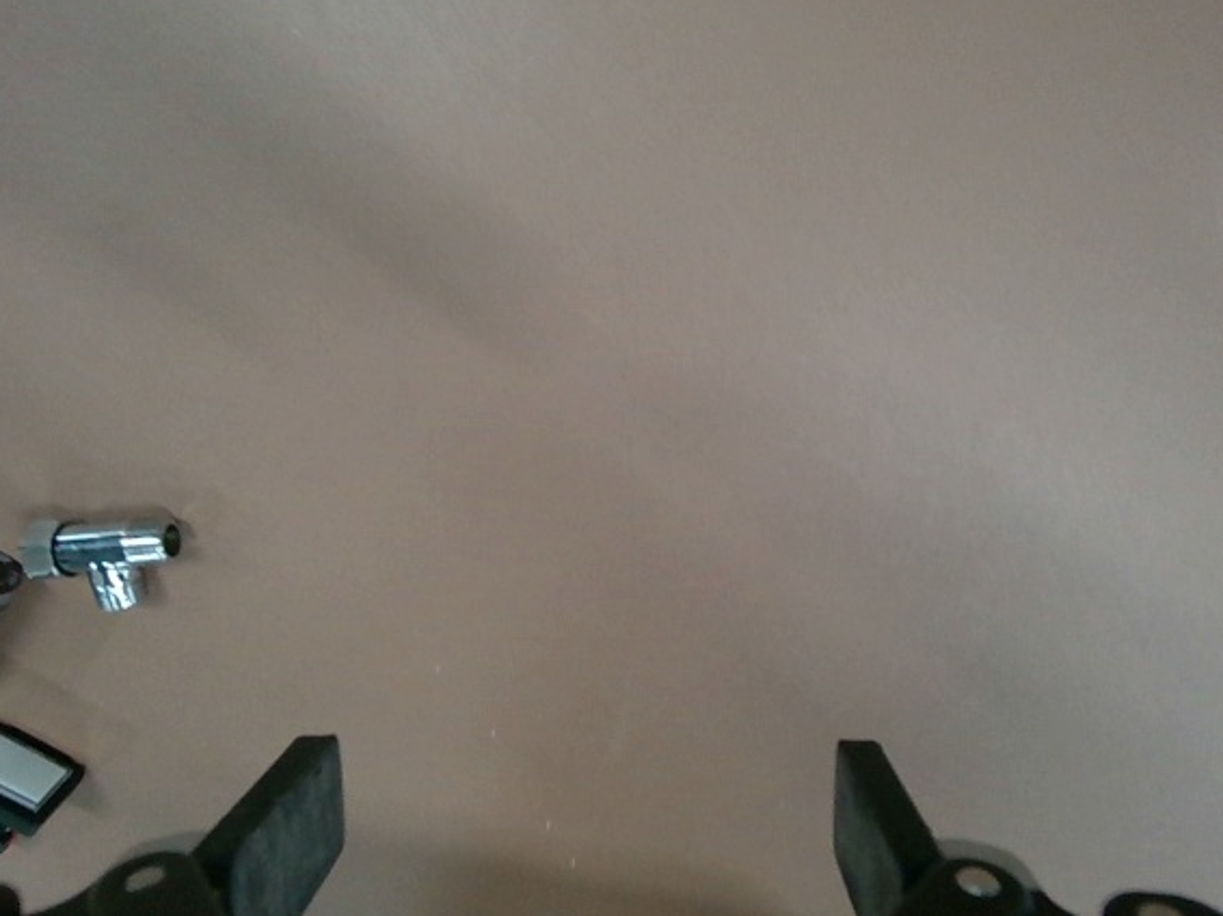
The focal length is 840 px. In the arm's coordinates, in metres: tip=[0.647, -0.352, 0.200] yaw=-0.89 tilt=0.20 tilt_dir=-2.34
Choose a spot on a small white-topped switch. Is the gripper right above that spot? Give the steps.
Small white-topped switch: at (14, 774)
Going straight down, the gripper lands at: (603, 478)
Gap right in the image: about -0.275 m
Gap up in the image: about -0.130 m
Image right, in the arm's axes = (cos(yaw), sin(yaw)) = (cos(-0.89), sin(-0.89)) = (0.629, -0.777)
Image up, in the arm's axes = (-sin(yaw), cos(yaw)) = (0.777, 0.629)
Move = gap right * image right + gap up * image up = -0.275 * (0.629, -0.777) + (-0.130) * (0.777, 0.629) = (-0.274, 0.132) m
Goal = tip + move = (0.647, -0.352) + (-0.274, 0.132) = (0.373, -0.220) m
Distance to move = sqrt((-0.274)^2 + 0.132^2) = 0.304 m
Lined up (within 0.02 m)? 0.304 >= 0.02, so no
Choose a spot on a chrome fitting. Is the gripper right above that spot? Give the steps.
Chrome fitting: at (104, 551)
Going straight down, the gripper lands at: (603, 478)
Gap right in the image: about -0.210 m
Gap up in the image: about -0.021 m
Image right, in the arm's axes = (cos(yaw), sin(yaw)) = (cos(-0.89), sin(-0.89)) = (0.629, -0.777)
Image up, in the arm's axes = (-sin(yaw), cos(yaw)) = (0.777, 0.629)
Move = gap right * image right + gap up * image up = -0.210 * (0.629, -0.777) + (-0.021) * (0.777, 0.629) = (-0.148, 0.150) m
Goal = tip + move = (0.647, -0.352) + (-0.148, 0.150) = (0.499, -0.202) m
Distance to move = sqrt((-0.148)^2 + 0.150^2) = 0.211 m
Lined up (within 0.02 m)? 0.211 >= 0.02, so no
